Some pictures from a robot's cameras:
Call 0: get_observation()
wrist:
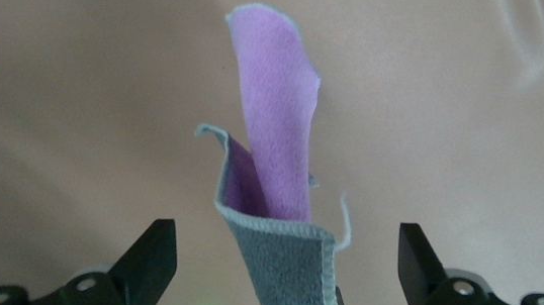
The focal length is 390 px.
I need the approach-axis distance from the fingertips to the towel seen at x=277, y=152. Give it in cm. 3.7
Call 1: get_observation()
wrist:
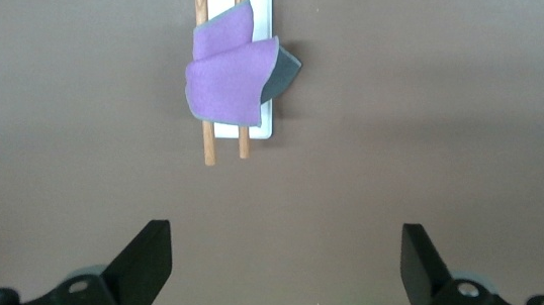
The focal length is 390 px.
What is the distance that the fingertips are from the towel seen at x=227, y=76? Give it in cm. 34.2
